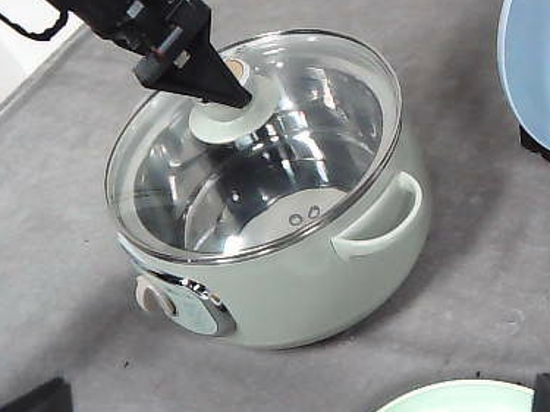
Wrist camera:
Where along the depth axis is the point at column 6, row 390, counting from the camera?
610 mm.
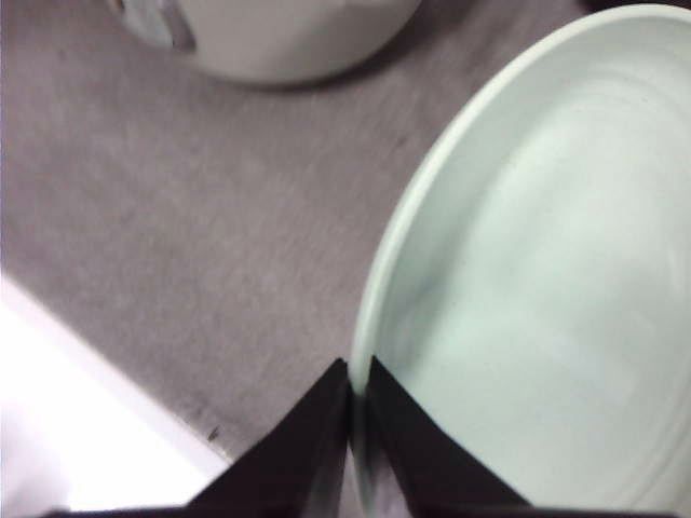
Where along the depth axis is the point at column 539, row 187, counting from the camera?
154 mm.
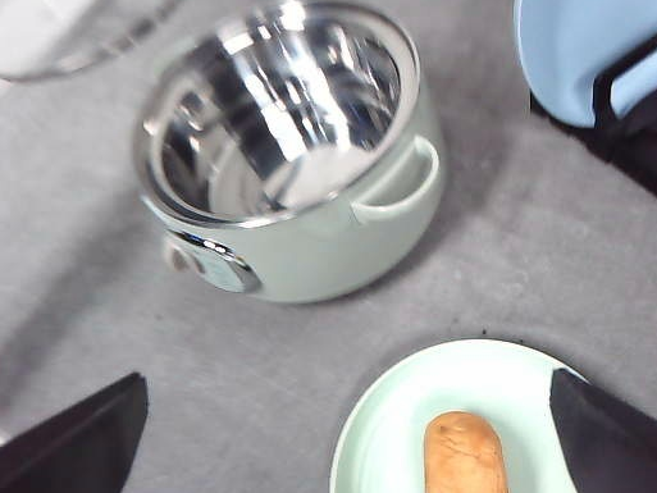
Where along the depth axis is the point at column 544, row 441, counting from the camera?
387 mm.
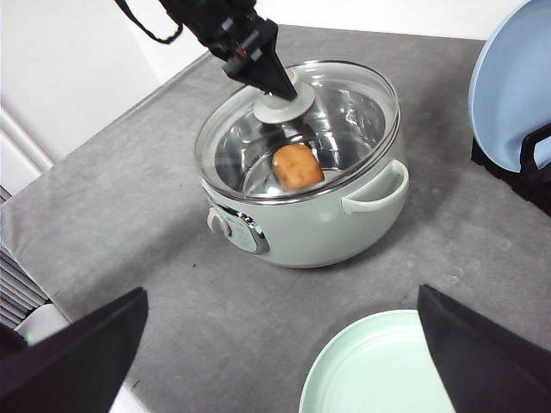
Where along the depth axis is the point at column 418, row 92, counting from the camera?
657 mm.
